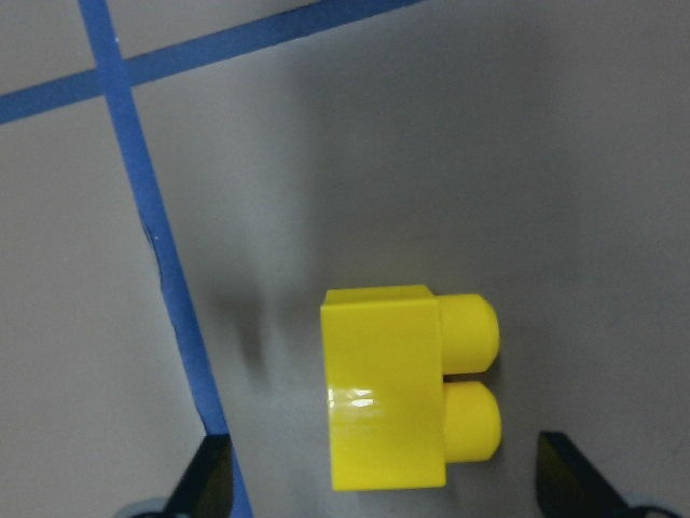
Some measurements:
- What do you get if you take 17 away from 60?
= 43
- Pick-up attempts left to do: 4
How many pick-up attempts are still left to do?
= There are 4 pick-up attempts left to do.
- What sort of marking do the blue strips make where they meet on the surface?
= A cross shape
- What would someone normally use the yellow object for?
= It looks like a toy building block, normally used for joining with others to build things.
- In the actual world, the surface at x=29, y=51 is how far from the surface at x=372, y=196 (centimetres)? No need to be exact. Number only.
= 14
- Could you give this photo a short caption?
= Yellow toy block beside blue lines
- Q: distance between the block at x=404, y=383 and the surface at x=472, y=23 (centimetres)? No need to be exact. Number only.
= 12
